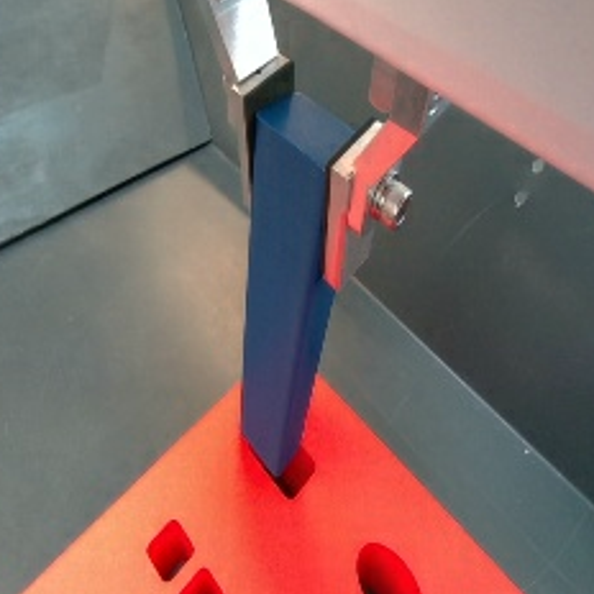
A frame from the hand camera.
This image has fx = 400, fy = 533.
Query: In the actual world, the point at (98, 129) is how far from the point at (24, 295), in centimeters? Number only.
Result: 15.3
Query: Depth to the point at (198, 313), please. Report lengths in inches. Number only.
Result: 13.4
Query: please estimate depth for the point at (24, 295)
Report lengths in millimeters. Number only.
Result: 329
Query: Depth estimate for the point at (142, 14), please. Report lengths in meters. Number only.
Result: 0.443
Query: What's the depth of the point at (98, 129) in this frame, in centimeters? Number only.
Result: 40.6
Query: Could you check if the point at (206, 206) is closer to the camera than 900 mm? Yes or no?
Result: yes
